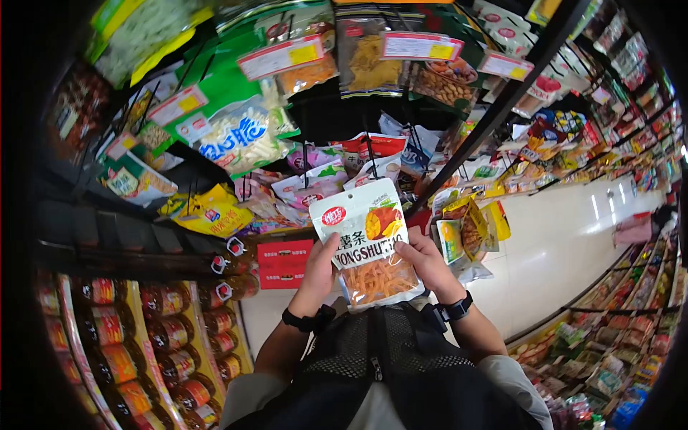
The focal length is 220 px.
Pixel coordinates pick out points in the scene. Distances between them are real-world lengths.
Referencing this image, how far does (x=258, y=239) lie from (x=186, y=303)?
0.590m

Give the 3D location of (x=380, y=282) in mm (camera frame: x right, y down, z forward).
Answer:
(34, 118, 384)

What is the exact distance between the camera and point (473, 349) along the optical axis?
1.052 feet

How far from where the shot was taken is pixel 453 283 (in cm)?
36.4

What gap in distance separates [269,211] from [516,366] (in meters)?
0.884

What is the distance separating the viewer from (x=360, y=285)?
1.273 ft

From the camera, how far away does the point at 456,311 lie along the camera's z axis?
0.360 metres

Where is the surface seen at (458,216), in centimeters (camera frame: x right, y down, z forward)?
(43.0, -0.2, 92.0)

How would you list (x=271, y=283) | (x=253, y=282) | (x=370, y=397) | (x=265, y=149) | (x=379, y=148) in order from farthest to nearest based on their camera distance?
(x=253, y=282)
(x=271, y=283)
(x=379, y=148)
(x=265, y=149)
(x=370, y=397)

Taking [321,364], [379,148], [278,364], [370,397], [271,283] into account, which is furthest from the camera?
[271,283]

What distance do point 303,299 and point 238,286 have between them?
104.2 cm

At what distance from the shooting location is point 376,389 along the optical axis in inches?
7.72

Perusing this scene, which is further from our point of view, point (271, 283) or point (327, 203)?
point (271, 283)

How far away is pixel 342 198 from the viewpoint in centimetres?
38.5

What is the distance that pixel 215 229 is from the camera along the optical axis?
801mm

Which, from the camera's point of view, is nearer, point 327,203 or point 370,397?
point 370,397

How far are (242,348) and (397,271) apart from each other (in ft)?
4.297

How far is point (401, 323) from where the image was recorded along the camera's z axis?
350mm

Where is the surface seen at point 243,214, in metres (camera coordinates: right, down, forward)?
(-0.505, -0.010, 0.852)

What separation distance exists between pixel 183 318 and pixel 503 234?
1.512 meters

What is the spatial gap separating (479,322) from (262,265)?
113.6cm

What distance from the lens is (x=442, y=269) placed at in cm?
36.1
